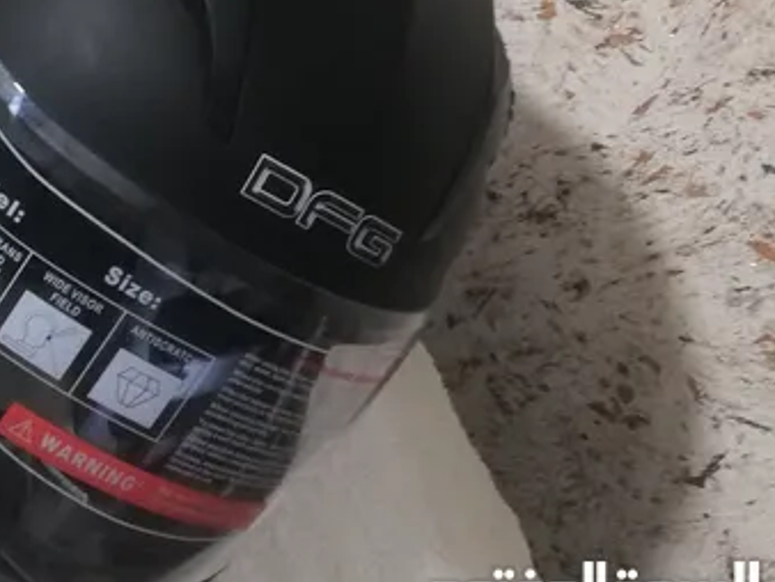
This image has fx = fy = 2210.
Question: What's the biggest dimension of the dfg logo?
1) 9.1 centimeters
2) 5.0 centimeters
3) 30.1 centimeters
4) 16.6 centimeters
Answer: 2)

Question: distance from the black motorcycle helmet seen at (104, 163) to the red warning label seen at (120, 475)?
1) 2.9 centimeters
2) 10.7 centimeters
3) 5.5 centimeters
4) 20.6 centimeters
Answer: 2)

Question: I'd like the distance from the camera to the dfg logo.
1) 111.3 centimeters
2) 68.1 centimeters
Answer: 2)

